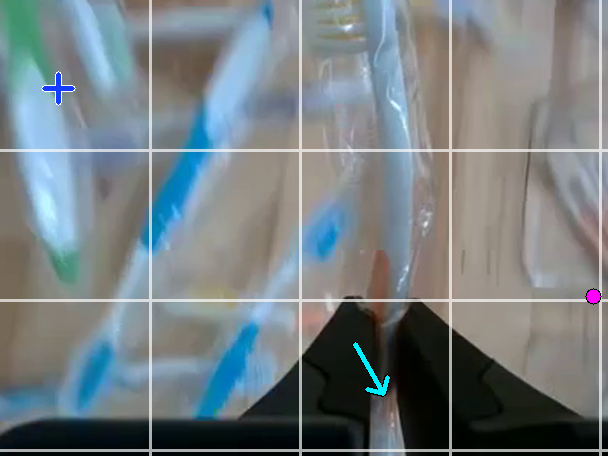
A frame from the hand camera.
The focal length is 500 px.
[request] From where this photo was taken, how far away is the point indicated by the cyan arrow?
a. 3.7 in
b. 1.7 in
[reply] a.
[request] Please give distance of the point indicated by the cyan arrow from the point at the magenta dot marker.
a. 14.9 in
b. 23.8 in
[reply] a.
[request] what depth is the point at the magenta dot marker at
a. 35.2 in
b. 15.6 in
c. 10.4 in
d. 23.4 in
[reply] b.
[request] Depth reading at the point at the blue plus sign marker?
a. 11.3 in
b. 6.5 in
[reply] b.
